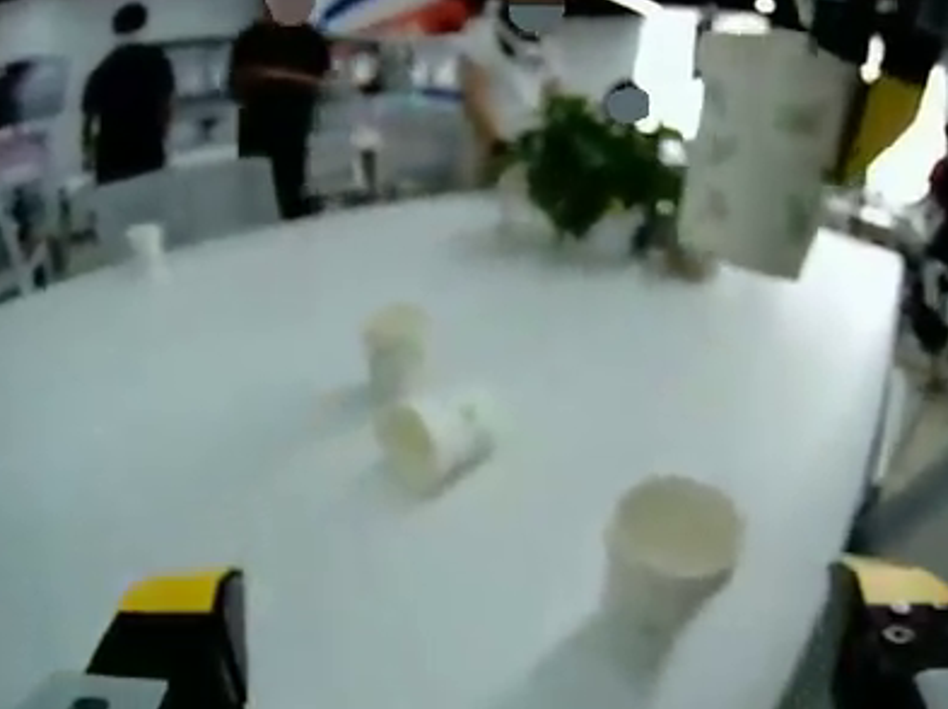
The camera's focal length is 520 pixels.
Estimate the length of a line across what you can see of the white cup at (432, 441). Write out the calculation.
Real span ~ 11.2 cm
Endpoints: (386, 457), (492, 422)
Span in the image = sqrt((492 - 386)**2 + (457 - 422)**2) = 112 px
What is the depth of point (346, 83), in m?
5.573
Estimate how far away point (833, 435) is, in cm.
59.8
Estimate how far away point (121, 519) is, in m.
0.369
